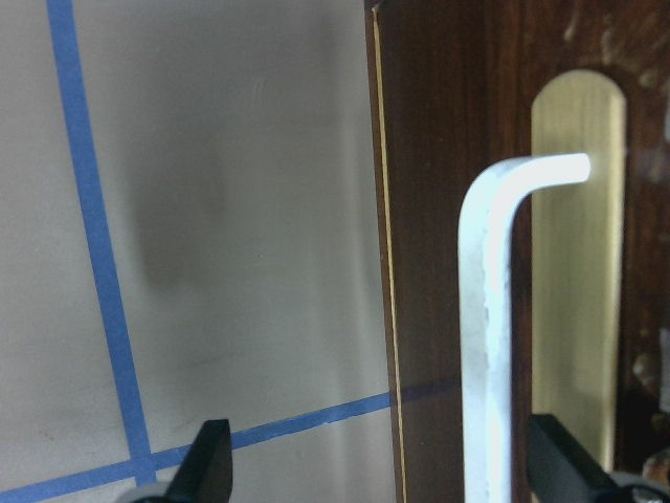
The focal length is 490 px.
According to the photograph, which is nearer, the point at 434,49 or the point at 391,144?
the point at 434,49

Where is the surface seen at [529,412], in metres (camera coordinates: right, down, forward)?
(0.061, 0.051, 0.155)

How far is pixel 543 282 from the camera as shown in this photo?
0.140m

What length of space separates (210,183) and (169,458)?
14.6 centimetres

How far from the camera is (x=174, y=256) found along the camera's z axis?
0.242m

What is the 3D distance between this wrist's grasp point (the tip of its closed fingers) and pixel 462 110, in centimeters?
11.8

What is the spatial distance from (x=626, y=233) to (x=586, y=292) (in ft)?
0.061

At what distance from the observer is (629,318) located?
11.9 centimetres

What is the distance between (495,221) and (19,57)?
0.697 feet

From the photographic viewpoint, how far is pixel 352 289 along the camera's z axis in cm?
27.9

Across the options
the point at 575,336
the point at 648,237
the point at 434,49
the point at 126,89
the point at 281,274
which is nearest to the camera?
the point at 648,237

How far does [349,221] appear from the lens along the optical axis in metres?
0.272

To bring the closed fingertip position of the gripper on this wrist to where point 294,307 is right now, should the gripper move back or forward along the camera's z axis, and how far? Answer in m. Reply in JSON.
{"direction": "forward", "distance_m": 0.108}

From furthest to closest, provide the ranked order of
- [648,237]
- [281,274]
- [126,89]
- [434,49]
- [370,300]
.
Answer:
[370,300] → [281,274] → [126,89] → [434,49] → [648,237]

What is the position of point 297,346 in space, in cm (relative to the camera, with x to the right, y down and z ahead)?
(-2.2, 5.2, 27.3)

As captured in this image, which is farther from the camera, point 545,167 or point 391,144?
point 391,144

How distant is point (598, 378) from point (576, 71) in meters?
0.079

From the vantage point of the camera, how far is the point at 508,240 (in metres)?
0.118

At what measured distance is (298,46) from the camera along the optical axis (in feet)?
0.812

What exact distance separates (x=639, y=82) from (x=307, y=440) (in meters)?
0.245

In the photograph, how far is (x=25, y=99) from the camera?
0.693ft

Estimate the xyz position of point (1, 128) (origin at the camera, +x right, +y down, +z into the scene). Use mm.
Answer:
(-146, -54, 210)

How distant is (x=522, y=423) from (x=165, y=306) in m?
0.173

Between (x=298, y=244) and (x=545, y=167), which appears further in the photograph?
(x=298, y=244)

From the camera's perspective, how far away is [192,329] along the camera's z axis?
251 mm

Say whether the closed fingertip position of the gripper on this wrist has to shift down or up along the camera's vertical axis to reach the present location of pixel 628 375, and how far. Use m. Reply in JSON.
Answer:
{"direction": "up", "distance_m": 0.027}

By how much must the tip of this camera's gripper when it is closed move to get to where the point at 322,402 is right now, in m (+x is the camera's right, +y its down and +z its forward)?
(-0.021, 0.030, 0.123)
